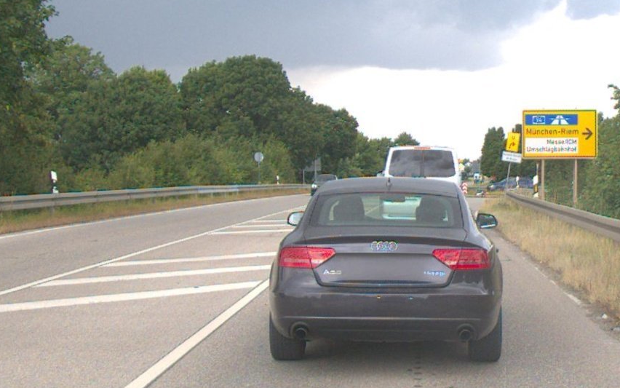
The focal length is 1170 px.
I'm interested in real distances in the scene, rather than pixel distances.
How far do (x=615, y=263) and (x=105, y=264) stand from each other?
7.75 meters

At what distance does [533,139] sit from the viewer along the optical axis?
37062 mm

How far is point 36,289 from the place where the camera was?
1460 centimetres

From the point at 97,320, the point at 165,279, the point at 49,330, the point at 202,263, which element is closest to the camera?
the point at 49,330

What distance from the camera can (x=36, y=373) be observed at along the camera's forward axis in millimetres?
8960

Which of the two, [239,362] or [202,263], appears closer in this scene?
[239,362]

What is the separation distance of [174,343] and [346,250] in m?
2.62

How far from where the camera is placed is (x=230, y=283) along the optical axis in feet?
50.9

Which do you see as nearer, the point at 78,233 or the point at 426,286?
the point at 426,286

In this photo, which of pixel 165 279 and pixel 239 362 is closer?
pixel 239 362

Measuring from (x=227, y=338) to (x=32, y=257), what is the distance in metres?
9.70

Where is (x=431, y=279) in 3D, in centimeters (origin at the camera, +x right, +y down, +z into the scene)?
(86, 58, 829)

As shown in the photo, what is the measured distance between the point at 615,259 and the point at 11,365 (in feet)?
29.5

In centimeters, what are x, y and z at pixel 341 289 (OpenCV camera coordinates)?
(23, 64, 835)

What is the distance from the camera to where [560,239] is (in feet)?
67.0

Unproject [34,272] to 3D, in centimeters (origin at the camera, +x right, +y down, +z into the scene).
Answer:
(-378, 103, 1679)

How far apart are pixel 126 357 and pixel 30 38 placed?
74.5 feet

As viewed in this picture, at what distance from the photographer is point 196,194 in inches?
2013

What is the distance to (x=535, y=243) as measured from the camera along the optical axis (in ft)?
68.8

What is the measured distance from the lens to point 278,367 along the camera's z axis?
29.8 ft

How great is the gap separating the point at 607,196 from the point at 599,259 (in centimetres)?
1272

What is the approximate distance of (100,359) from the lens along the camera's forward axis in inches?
374

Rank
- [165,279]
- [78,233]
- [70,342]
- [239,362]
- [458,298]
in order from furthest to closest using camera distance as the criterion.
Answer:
[78,233] > [165,279] > [70,342] > [239,362] > [458,298]
